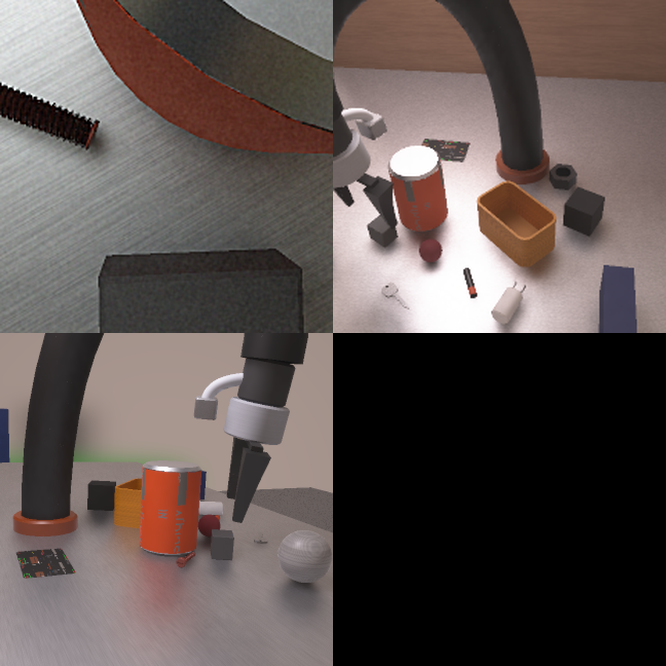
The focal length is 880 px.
Q1. What is the depth value of pixel <330, 60>? Give it in inches.
A1. Its depth is about 2.2 in.

Q2. How far away does pixel <270, 264> sit from the point where this was shot? Give it in inches.
A2. Somewhere near 5.7 in.

Q3. Estimate the distance that separates pixel <37, 205> and pixel <270, 264>. Give it in inches.
A3. Somewhere around 1.9 in.

